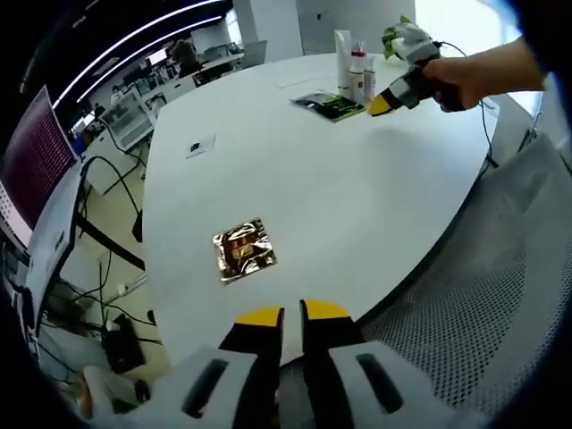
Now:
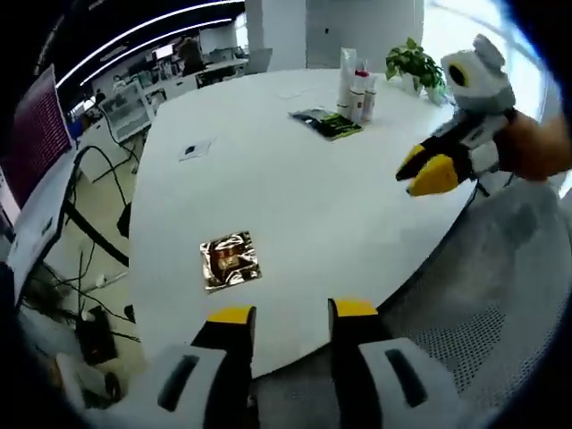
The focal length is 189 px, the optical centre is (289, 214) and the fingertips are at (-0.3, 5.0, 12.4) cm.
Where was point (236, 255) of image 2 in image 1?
[249, 243]
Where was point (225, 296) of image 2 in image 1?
[241, 286]
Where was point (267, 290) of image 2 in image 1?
[284, 276]
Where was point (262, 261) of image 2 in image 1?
[276, 247]
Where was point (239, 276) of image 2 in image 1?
[255, 264]
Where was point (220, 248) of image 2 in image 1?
[233, 239]
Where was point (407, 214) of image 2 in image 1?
[418, 189]
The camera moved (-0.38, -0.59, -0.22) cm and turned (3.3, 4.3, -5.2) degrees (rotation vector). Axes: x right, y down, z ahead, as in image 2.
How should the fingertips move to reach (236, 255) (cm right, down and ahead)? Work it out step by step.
In image 1: (249, 243)
Lens distortion: small
Without the rotation = (249, 243) rotated by (-3.3, -4.3, 5.2) degrees = (230, 250)
Disparity in x = 230 − 236 = -6 px, too small to triangulate
Depth ≈ 20.7 cm
Right of the camera ≈ -6.1 cm
Down from the camera ≈ 4.6 cm
Offset = (right, down, depth) − fingertips = (-6.1, 4.6, 20.7) − (-0.3, 5.0, 12.4) = (-5.8, -0.4, 8.3) cm
If I closed now, would that point be between the fingertips? no
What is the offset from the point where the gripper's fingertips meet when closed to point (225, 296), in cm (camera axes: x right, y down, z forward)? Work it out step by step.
In image 1: (241, 286)
Lens distortion: too large to triangulate
Depth ≈ 17.7 cm
Right of the camera ≈ -6.7 cm
Down from the camera ≈ 8.6 cm
Offset = (right, down, depth) − fingertips = (-6.7, 8.6, 17.7) − (-0.3, 5.0, 12.4) = (-6.4, 3.6, 5.3) cm
If I closed now, would that point be between the fingertips? no
